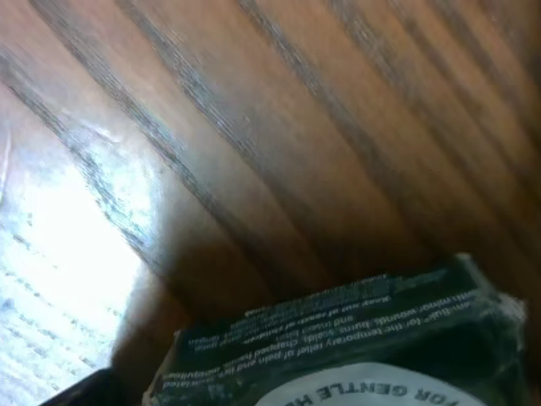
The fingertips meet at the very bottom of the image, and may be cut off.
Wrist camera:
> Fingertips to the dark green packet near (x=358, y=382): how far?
The dark green packet near (x=358, y=382) is 29 mm away.
